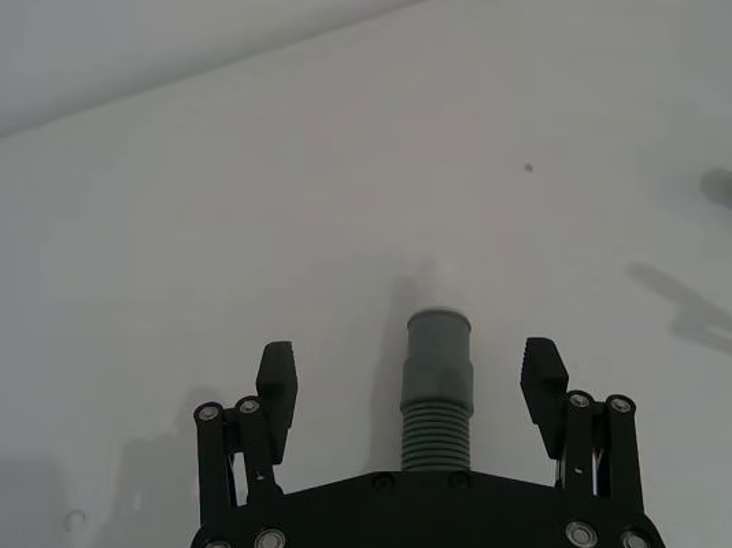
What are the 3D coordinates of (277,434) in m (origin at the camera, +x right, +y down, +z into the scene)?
(-0.023, 0.043, 0.143)

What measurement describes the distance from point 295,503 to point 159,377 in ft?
0.390

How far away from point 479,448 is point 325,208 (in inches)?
5.06

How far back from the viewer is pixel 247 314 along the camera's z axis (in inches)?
8.75

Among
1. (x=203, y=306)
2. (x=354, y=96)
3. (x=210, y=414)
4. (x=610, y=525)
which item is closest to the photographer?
(x=610, y=525)

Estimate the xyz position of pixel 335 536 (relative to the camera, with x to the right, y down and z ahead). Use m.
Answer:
(-0.006, 0.049, 0.099)

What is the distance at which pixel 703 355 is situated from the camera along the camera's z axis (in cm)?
22.0

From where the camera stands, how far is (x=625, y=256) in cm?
24.8

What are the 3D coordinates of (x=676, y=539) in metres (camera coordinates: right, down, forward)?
(0.106, 0.090, 0.175)

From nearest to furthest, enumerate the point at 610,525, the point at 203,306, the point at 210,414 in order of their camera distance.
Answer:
the point at 610,525 → the point at 210,414 → the point at 203,306

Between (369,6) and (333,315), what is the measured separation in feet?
0.811

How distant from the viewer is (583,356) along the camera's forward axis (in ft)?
0.708

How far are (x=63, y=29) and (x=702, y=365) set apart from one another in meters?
0.351

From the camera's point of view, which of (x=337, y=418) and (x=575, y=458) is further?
(x=337, y=418)

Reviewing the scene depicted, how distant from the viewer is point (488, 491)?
10.4cm

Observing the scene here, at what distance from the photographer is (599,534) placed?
0.305 ft

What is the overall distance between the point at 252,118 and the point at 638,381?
8.98 inches

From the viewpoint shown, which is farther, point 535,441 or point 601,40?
point 601,40

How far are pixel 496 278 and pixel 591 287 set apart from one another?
0.043 meters

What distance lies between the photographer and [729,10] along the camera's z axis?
0.392 metres

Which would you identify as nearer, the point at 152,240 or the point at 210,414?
the point at 210,414

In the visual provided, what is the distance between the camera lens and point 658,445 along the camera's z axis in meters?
0.194

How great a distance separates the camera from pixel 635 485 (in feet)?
0.378
